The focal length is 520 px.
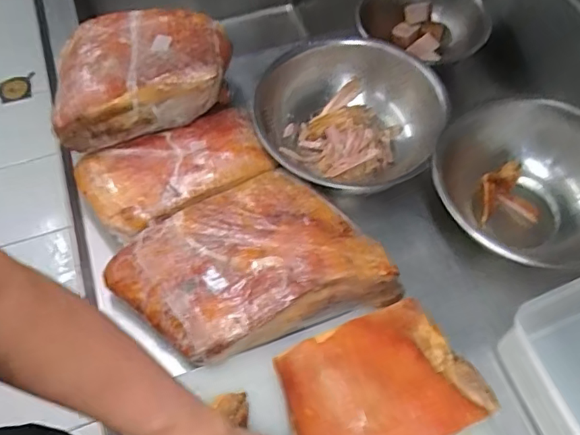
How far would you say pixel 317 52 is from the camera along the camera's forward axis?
71.2cm

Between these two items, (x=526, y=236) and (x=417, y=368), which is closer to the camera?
(x=417, y=368)

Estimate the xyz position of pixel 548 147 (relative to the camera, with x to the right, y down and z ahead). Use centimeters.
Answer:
(31.9, -8.7, 64.5)

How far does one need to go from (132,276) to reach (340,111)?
37.3 centimetres

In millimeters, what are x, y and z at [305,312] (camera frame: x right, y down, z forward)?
(17, 102, 561)

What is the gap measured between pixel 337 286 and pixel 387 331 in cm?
7.3

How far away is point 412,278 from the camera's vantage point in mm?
652

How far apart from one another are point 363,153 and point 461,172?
0.130 meters

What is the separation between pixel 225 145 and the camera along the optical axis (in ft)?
2.110

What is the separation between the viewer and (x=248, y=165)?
63.8 centimetres

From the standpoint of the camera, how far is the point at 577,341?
23.05 inches

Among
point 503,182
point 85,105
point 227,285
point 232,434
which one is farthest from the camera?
point 503,182

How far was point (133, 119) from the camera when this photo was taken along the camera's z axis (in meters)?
0.629

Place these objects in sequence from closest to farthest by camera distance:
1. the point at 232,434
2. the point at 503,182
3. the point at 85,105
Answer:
the point at 232,434, the point at 85,105, the point at 503,182

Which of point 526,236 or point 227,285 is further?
point 526,236

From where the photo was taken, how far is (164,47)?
0.640 m

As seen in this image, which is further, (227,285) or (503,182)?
(503,182)

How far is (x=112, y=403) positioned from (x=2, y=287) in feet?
0.432

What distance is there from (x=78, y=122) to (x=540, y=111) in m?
0.554

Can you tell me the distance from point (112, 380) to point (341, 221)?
0.978 feet

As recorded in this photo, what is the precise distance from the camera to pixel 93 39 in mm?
655

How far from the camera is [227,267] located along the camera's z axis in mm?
559

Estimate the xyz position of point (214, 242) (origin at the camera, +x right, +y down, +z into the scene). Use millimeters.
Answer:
(-83, 28, 577)
